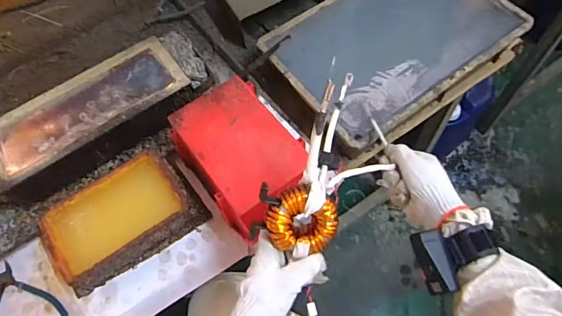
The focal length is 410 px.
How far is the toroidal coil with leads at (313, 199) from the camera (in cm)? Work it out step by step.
Opposite edges: (352, 73), (250, 236)
Physical size ≈ 21.8 cm
Apparent size = √((352 - 250)² + (236 - 73)²) = 192 px
Depth = focal length · physical size / apparent size = 410 · 21.8 / 192 = 46.6 cm
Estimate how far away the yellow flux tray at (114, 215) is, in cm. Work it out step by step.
Opposite edges: (53, 265), (187, 183)
Physical size ≈ 24.6 cm
Apparent size = √((187 - 53)² + (265 - 183)²) = 157 px
Depth = focal length · physical size / apparent size = 410 · 24.6 / 157 = 64.2 cm
